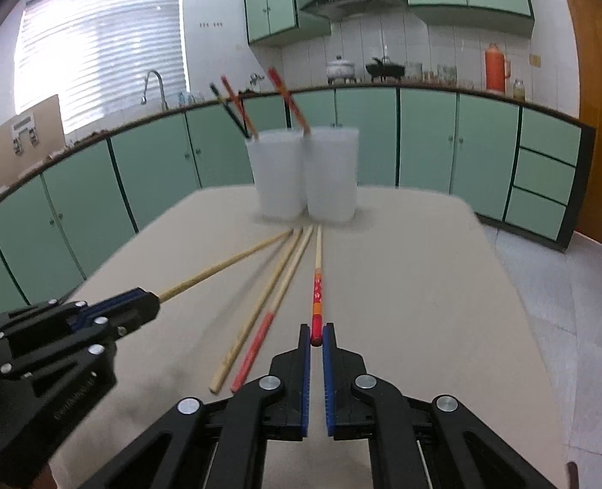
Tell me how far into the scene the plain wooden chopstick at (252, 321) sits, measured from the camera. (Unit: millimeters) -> Looks like 213 millimeters.
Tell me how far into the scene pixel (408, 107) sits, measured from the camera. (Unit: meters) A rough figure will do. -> Maybe 1.30 meters.
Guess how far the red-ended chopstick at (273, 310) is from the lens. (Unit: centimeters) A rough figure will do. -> I'd say 22 centimeters.
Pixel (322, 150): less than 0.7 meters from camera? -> yes
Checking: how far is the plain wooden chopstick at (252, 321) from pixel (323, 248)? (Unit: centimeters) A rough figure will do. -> About 13 centimeters, straight-line.
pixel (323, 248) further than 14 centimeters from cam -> yes
